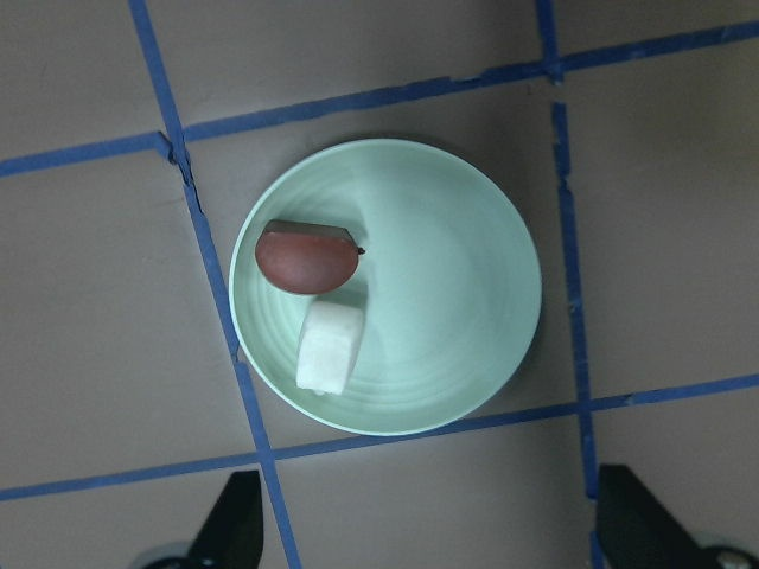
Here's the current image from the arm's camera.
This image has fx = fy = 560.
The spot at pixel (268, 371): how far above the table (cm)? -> around 3.5 cm
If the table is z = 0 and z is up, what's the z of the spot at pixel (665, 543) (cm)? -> around 28.2 cm
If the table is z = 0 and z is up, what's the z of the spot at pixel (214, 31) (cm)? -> around 0.0 cm
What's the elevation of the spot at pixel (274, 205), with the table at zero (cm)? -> around 1.7 cm
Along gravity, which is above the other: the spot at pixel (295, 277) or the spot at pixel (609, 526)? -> the spot at pixel (609, 526)
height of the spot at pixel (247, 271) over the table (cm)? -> around 1.9 cm
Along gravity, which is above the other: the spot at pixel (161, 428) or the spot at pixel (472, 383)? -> the spot at pixel (472, 383)
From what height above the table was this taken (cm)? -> around 37.0 cm
